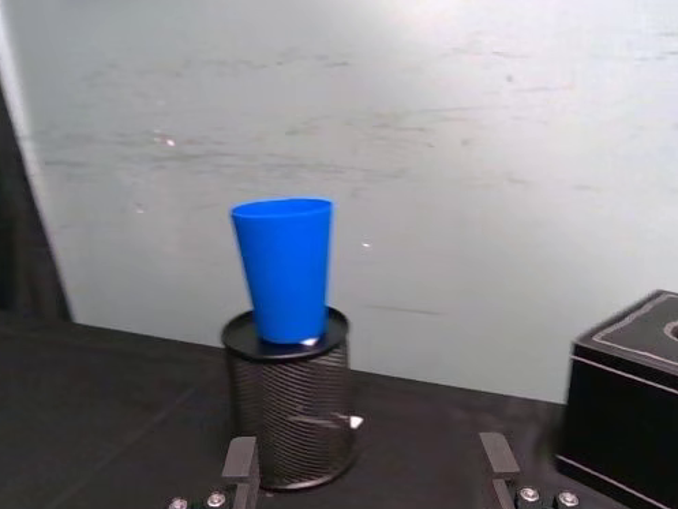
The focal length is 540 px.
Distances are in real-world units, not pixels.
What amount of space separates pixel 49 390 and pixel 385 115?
0.49 metres

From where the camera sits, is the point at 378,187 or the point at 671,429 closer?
the point at 671,429

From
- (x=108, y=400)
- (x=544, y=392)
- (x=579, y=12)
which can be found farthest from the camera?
(x=544, y=392)

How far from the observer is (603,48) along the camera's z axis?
0.58 meters

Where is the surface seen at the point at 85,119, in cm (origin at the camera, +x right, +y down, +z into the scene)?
(-43.0, -22.9, 90.9)

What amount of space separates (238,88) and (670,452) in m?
0.67

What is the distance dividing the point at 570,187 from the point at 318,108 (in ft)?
1.09

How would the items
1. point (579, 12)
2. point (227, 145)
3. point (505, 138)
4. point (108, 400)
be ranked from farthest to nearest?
1. point (227, 145)
2. point (505, 138)
3. point (579, 12)
4. point (108, 400)

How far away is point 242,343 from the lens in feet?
1.09

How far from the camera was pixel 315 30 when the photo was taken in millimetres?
700

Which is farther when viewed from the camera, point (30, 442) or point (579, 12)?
point (579, 12)

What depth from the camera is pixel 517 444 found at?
382 mm

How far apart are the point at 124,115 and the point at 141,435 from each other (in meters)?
0.62

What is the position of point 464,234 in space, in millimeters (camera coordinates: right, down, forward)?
(161, -26, 696)

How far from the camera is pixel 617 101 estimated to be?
586 mm

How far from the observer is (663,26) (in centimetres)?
55.1

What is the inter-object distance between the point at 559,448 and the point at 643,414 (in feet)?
0.22

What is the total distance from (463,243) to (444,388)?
28.1cm

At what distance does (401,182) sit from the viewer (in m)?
0.71

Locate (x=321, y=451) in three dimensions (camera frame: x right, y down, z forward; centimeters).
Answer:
(-1.1, 12.7, 34.2)

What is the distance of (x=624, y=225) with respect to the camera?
2.022ft

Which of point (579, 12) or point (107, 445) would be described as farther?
point (579, 12)

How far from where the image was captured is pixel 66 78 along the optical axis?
899 millimetres
